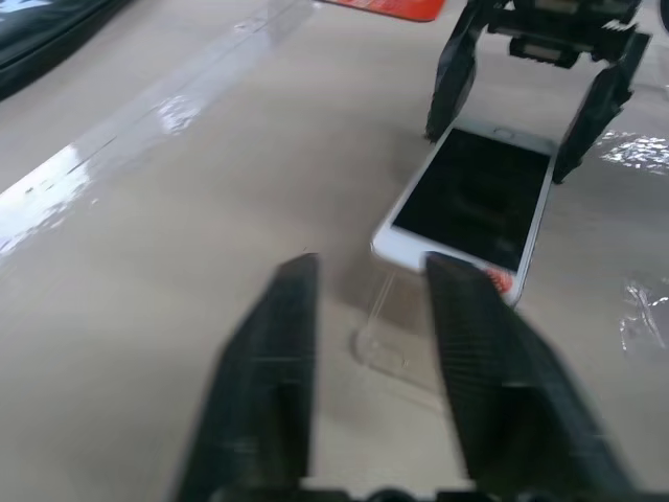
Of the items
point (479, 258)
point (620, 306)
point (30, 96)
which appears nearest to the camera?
point (479, 258)

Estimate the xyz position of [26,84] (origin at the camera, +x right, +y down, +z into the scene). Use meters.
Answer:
(-0.214, -0.117, 0.284)

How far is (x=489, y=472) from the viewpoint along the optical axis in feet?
0.23

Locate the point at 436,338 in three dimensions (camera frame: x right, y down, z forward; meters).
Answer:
(0.022, 0.018, 0.087)

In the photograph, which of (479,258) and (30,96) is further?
(30,96)

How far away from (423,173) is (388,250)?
0.134 ft

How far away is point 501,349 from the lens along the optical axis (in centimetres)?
6.6

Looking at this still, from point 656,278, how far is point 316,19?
34.1 centimetres

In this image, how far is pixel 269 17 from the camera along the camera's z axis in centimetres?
37.5

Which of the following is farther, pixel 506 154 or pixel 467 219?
pixel 506 154

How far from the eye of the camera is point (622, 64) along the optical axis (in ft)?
0.66

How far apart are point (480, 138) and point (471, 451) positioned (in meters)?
0.19

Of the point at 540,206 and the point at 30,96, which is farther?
the point at 30,96

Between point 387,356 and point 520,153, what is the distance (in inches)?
5.04

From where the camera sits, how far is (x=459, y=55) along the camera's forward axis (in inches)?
8.62

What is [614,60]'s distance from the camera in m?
0.21

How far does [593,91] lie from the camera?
0.21 m

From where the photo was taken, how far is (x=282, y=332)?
0.226 feet

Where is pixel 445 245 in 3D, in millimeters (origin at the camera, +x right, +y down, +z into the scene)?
(42, -3, 157)

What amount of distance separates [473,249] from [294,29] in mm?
303

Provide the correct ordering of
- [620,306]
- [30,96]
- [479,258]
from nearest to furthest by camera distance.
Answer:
[479,258]
[620,306]
[30,96]

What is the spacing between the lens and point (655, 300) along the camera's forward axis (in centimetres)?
19.8

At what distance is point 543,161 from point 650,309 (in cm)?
8.8
